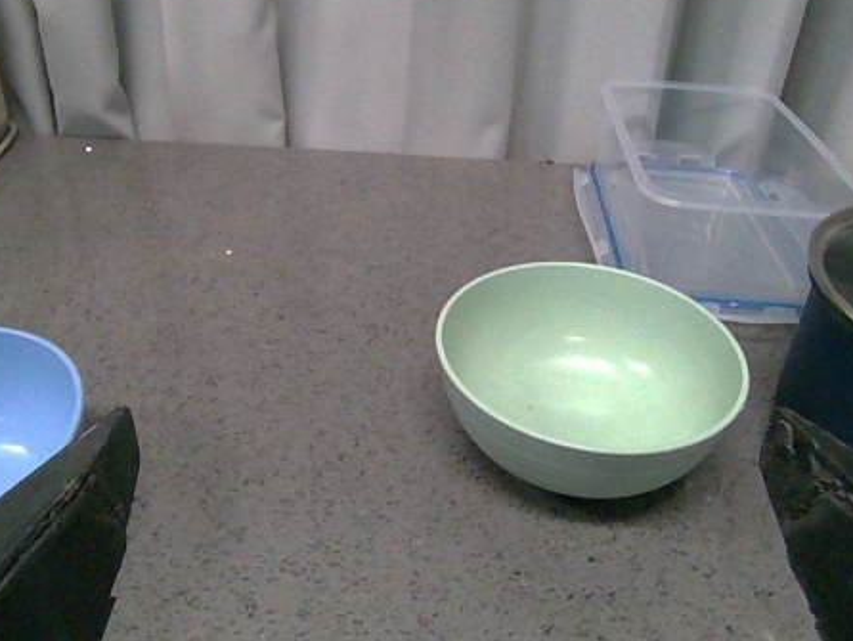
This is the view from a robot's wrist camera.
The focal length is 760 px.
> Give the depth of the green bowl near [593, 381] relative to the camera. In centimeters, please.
39.4 cm.
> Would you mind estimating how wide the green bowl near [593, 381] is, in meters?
0.127 m.
